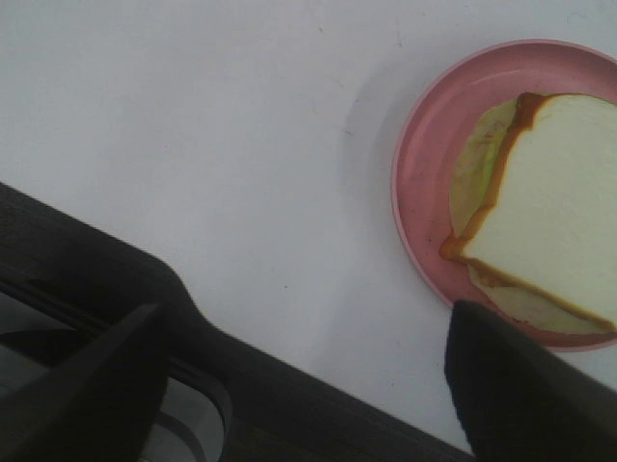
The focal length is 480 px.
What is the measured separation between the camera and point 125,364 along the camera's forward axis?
0.093m

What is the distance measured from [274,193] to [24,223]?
2.981 feet

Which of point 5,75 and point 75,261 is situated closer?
point 5,75

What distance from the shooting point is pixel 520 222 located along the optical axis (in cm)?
28.7

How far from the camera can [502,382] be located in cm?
9.4

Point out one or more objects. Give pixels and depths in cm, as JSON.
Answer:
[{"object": "sandwich", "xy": [559, 202], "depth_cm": 29.0}, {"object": "plate", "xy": [424, 184], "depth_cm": 33.7}]

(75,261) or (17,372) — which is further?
(75,261)

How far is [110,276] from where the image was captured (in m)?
1.016

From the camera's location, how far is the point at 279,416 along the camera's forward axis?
2.960 feet

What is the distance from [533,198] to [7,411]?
0.934 feet

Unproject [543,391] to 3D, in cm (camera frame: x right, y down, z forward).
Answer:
(3.8, 2.9, 7.9)

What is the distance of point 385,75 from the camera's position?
0.353 metres

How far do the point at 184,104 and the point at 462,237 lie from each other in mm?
210

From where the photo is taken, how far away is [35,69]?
0.343 meters

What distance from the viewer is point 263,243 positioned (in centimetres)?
33.0

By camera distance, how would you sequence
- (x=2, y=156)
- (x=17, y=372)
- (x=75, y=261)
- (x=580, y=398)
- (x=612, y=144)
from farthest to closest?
(x=75, y=261) → (x=17, y=372) → (x=2, y=156) → (x=612, y=144) → (x=580, y=398)

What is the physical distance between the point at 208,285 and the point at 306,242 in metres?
0.072

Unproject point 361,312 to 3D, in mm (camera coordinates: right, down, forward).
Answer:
(36, 68, 326)
